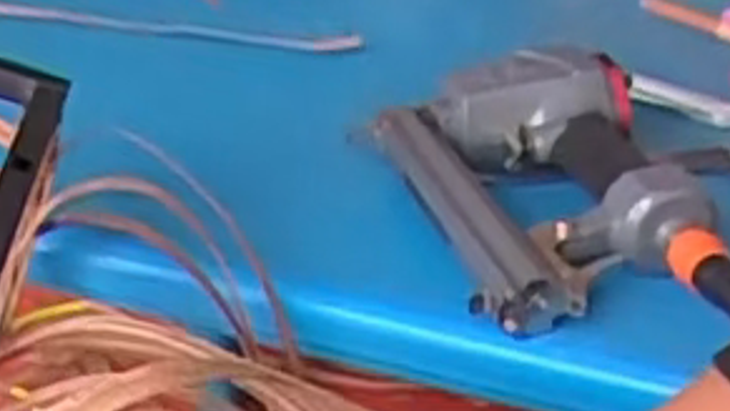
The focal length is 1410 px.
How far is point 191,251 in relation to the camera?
0.667m

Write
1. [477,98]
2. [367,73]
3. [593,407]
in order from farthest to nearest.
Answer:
[367,73] → [477,98] → [593,407]

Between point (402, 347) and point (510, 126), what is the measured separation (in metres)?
0.191

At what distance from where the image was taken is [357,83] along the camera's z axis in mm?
1061

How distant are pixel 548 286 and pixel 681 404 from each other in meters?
0.330

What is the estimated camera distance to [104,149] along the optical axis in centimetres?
69.9

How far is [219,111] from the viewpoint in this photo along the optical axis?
112.0 centimetres

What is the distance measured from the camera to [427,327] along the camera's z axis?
0.679 meters

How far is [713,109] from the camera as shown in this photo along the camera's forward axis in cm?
92.3

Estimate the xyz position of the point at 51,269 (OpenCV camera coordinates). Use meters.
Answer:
(-0.168, 0.034, 0.761)

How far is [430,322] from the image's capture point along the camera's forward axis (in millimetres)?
679

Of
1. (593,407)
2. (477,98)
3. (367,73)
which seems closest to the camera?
(593,407)

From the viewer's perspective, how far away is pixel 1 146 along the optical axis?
702mm

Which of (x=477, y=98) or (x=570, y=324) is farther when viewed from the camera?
(x=477, y=98)

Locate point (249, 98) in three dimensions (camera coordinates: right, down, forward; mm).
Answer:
(-89, -83, 1095)

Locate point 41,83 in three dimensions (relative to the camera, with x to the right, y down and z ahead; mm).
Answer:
(-154, -58, 674)

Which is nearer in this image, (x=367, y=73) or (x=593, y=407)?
(x=593, y=407)

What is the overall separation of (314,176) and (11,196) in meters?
0.613

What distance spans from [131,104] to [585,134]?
0.435 metres

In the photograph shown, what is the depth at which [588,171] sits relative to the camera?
81.6 cm

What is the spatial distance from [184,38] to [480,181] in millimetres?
321

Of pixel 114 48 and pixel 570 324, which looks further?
pixel 114 48

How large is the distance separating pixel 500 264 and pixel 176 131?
0.505m
